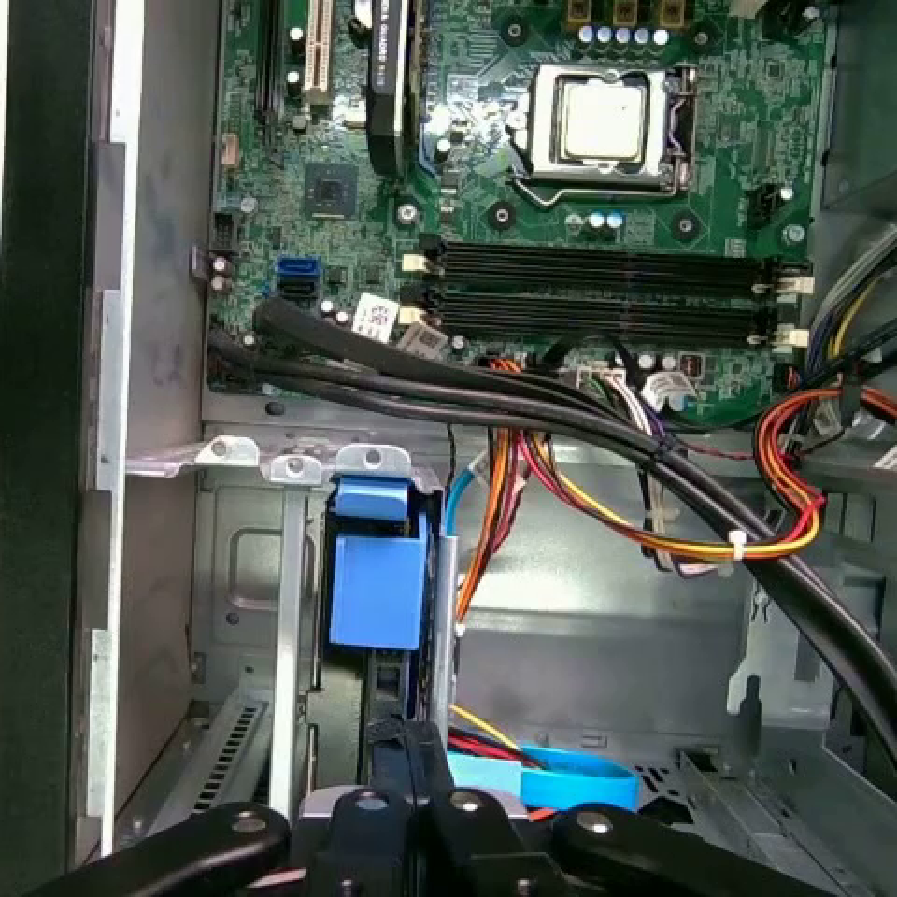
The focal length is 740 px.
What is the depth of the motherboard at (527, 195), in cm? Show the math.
Actual span: about 24.5 cm
Edge pixels: (217, 175), (810, 215)
Apparent span = sqrt((810 - 217)^2 + (215 - 175)^2) = 594 px
Depth = focal length * actual span / apparent span = 740 * 24.5 / 594 = 30.5 cm
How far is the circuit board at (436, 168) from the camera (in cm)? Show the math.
Actual span: about 24.6 cm
Edge pixels: (219, 168), (815, 168)
Apparent span = 815 - 219 = 596 px
Depth = focal length * actual span / apparent span = 740 * 24.6 / 596 = 30.5 cm
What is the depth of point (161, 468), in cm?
17.7
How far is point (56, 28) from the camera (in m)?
0.154
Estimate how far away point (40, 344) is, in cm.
15.8
